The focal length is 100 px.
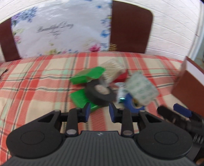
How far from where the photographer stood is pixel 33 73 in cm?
27.8

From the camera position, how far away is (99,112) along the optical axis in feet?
0.672

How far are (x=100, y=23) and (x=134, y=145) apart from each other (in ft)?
1.282

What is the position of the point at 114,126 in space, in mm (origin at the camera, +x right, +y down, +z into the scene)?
(32, 91, 183)

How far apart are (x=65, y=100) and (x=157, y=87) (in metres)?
0.282

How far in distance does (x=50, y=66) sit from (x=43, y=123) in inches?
11.40

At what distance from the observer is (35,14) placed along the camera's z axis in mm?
246

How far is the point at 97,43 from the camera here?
15.18 inches

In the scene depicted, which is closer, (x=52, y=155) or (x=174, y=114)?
(x=52, y=155)

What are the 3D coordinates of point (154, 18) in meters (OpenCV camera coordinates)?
(0.265, -0.309, 0.328)

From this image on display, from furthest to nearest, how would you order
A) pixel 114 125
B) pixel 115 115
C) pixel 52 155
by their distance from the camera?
1. pixel 114 125
2. pixel 115 115
3. pixel 52 155

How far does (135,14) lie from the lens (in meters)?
0.303

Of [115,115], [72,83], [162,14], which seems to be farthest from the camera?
[162,14]

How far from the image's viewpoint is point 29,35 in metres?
0.300

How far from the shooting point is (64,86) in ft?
0.821

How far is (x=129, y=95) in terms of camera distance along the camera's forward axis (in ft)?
0.683

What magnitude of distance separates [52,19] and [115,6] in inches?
9.97

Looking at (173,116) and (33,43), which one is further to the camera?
(33,43)

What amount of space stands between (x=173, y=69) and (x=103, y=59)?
33.8 centimetres

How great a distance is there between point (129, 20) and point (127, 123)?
0.400 metres

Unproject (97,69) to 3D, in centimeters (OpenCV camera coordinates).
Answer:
(-0.3, -3.1, 23.2)

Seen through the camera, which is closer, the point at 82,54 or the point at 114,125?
the point at 114,125

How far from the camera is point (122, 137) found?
0.183 feet
